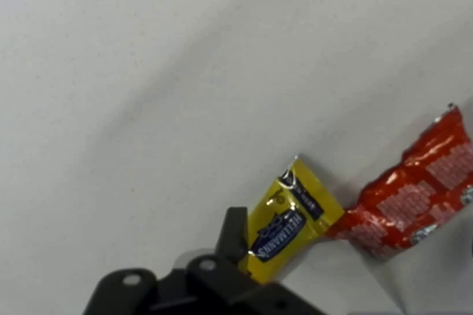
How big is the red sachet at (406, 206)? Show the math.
True span ≈ 5.6 cm
Edge pixels: (364, 248), (472, 143)
Apparent span = √((472 - 364)² + (248 - 143)²) = 151 px
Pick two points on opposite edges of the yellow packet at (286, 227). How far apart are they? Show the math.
True span ≈ 2.5 cm
Edge pixels: (259, 202), (305, 245)
Apparent span = √((305 - 259)² + (245 - 202)²) = 63 px
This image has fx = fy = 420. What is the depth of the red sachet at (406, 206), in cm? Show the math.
Depth = focal length · true span / apparent span = 420 · 5.6 / 151 = 15.6 cm
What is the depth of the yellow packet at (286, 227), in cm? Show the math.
Depth = focal length · true span / apparent span = 420 · 2.5 / 63 = 16.7 cm
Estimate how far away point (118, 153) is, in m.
0.17
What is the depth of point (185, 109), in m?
0.16
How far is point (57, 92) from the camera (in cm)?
16.0
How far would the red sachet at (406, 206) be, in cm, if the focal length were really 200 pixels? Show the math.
Depth = focal length · true span / apparent span = 200 · 5.6 / 151 = 7.4 cm
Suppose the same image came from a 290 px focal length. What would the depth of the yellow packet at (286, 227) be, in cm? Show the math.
Depth = focal length · true span / apparent span = 290 · 2.5 / 63 = 11.5 cm
